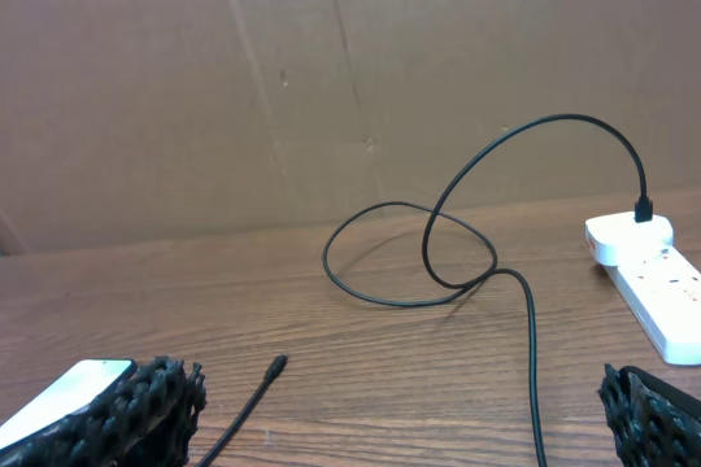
Aligning the TCP with the white power strip at (700, 330) requires a shift to the right.
For the fingertips to be even with the white power strip at (700, 330), the arm must advance 175 millimeters.
